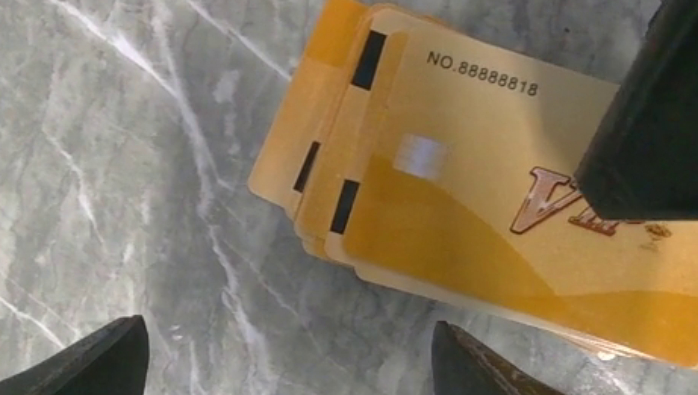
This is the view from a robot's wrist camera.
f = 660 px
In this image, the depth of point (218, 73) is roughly 0.170 meters.
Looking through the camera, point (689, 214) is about 0.116 meters away.
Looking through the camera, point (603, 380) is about 0.168 meters away.
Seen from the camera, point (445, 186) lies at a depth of 0.149 meters.
